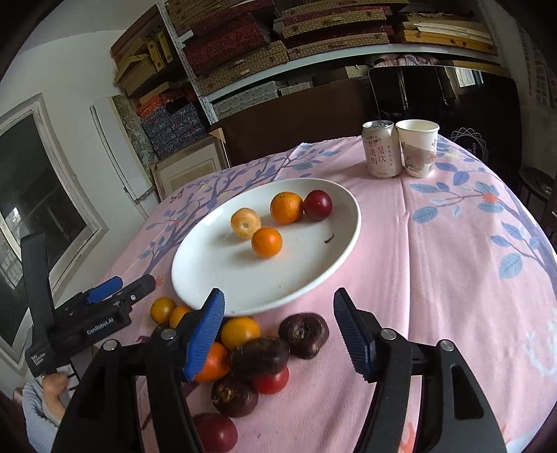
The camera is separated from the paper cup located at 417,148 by 25 cm.
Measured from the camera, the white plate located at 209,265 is 29 cm away.
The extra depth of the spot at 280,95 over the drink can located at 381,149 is 70 cm.
